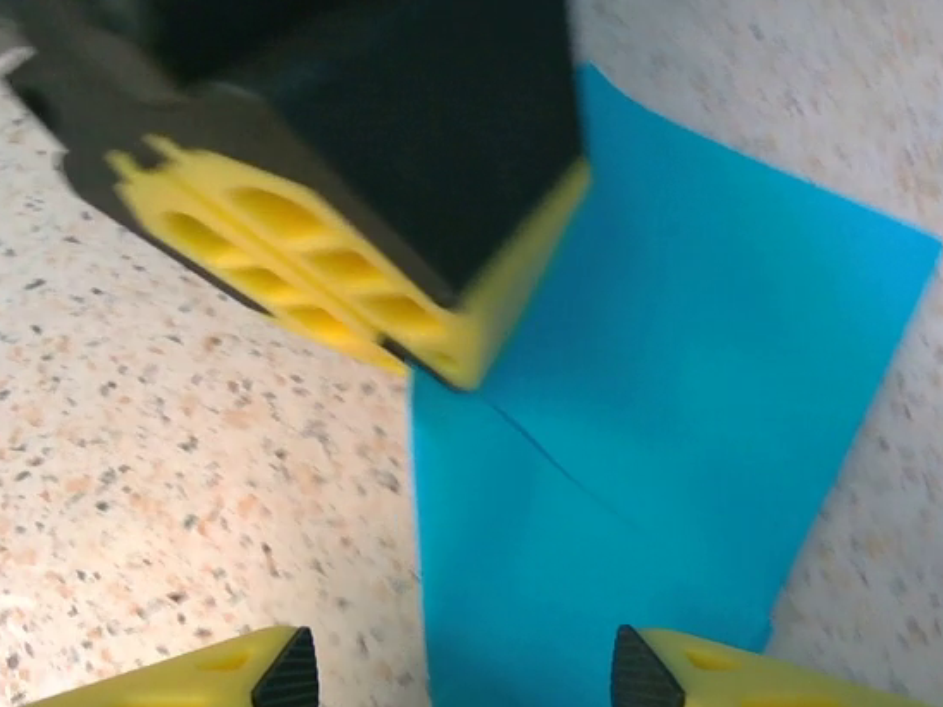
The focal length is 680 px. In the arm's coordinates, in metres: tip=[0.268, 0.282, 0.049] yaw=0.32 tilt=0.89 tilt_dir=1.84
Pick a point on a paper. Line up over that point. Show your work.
Paper: at (637, 468)
Where the gripper would land: (451, 677)
Error right in the image ≈ 0.040 m
Error up in the image ≈ 0.042 m
Image right, in the arm's axes = (cos(yaw), sin(yaw)) = (cos(0.32), sin(0.32)) = (0.949, 0.315)
Image up, in the arm's axes = (-sin(yaw), cos(yaw)) = (-0.315, 0.949)
Move = error right · image right + error up · image up = 0.040 · (0.949, 0.315) + 0.042 · (-0.315, 0.949) = (0.025, 0.052) m
Goal = tip + move = (0.268, 0.282) + (0.025, 0.052) = (0.293, 0.334) m
Length of the move = √(0.025² + 0.052²) = 0.058 m
Lined up already (within 0.02 m)? 0.058 ≥ 0.02, so no
